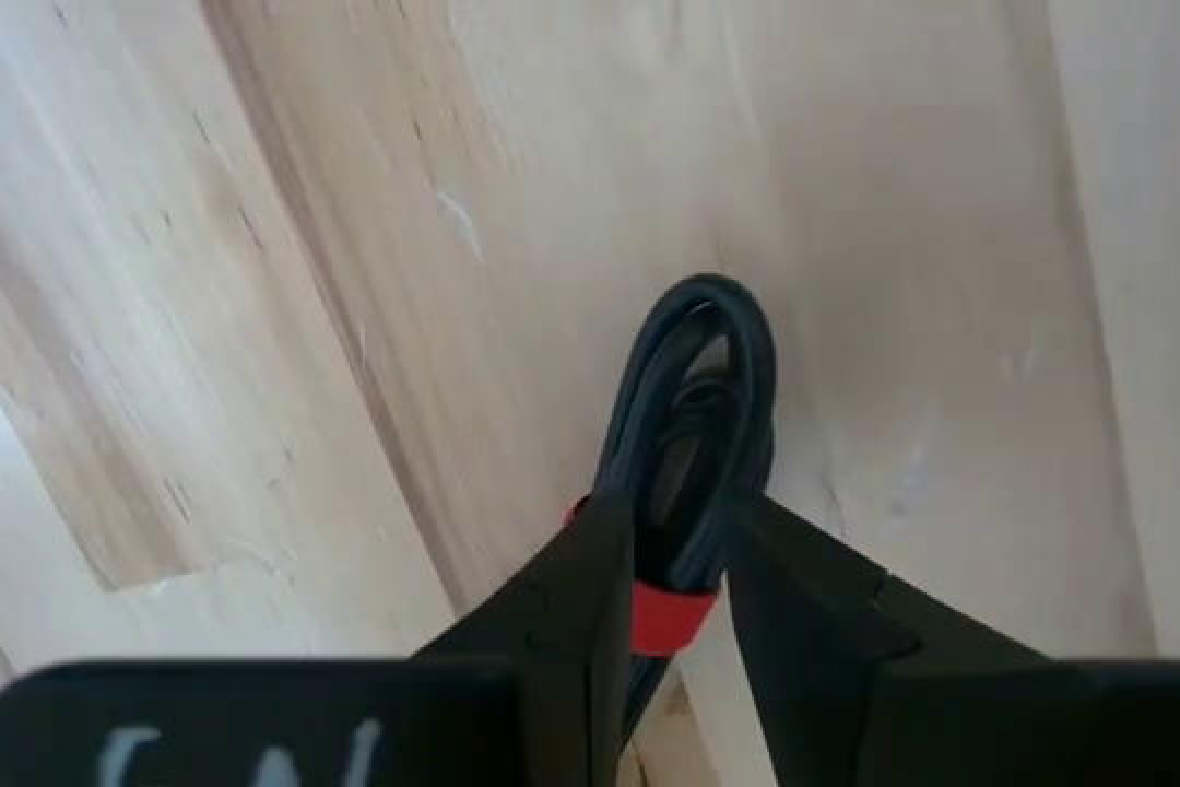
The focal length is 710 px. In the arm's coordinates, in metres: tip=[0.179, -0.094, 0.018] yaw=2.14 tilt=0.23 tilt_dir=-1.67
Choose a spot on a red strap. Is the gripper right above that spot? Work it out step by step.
Red strap: at (667, 613)
Going straight down, the gripper lands at: (693, 487)
Error right in the image ≈ -0.004 m
Error up in the image ≈ -0.025 m
Image right, in the arm's axes = (cos(yaw), sin(yaw)) = (cos(2.14), sin(2.14)) = (-0.539, 0.842)
Image up, in the arm's axes = (-sin(yaw), cos(yaw)) = (-0.842, -0.539)
Move = error right · image right + error up · image up = -0.004 · (-0.539, 0.842) + (-0.025) · (-0.842, -0.539) = (0.023, 0.010) m
New position = tip + move = (0.179, -0.094) + (0.023, 0.010) = (0.202, -0.084) m
Length of the move = √(0.023² + 0.010²) = 0.025 m
Lined up (within 0.02 m)? 0.025 ≥ 0.02, so no
